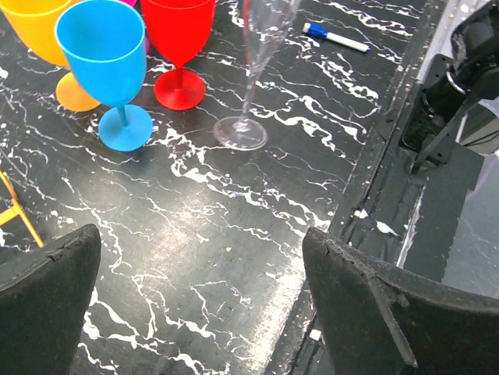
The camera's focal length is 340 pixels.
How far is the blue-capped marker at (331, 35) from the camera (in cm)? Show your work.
True size: about 11.1 cm
Opposite edges: (303, 26), (369, 47)
Size in the image = sqrt((369 - 303)^2 + (47 - 26)^2) = 69 px
Distance from the camera = focal length * true size / size in the image = 340 * 11.1 / 69 = 54.7 cm
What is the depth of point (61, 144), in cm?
45.1
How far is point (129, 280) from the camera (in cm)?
38.9
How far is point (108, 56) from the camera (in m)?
0.38
